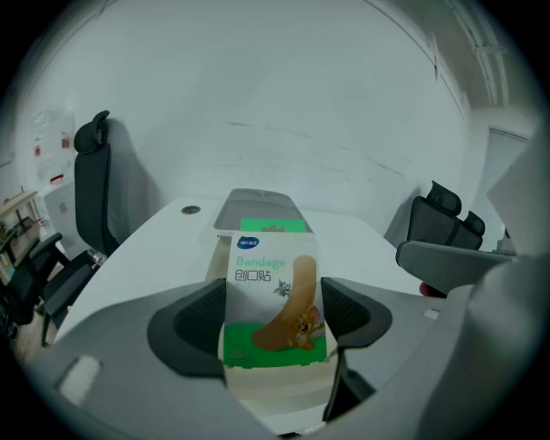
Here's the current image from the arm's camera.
<question>When you look at this photo, can you tell me which of the two, pixel (249, 174) or the grey lid near (257, 204), is positioned farther away from the camera that took it?</question>
<answer>Pixel (249, 174).</answer>
<question>For this image, determine the depth of pixel (376, 149).</question>
<answer>0.510 metres.</answer>
<question>Depth to pixel (350, 200), please.</question>
<answer>0.626 metres.</answer>
